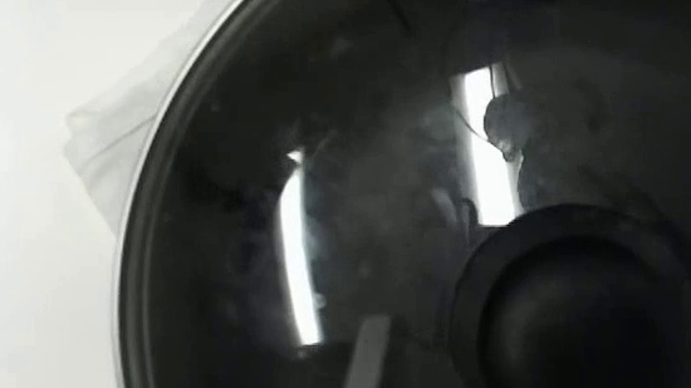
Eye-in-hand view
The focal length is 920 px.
**Measured from the camera, is point (128, 305) farther than point (63, 33)? Return a boolean.**
false

**Distance of point (63, 33) relative to point (82, 188)?**
6.3 centimeters

**Estimate the camera's range to point (77, 338).**
39.0 centimeters

**Tell me how far into the scene point (596, 226) sits, measured from the camera.**
20.1 centimeters

**How far off is point (30, 29) from whoever took this picture?**
39.8 centimeters

**What is the distance between the camera and point (82, 188)?**
39.1 centimeters

**Guess how far point (579, 107) is from the lens.**
31.7 centimeters

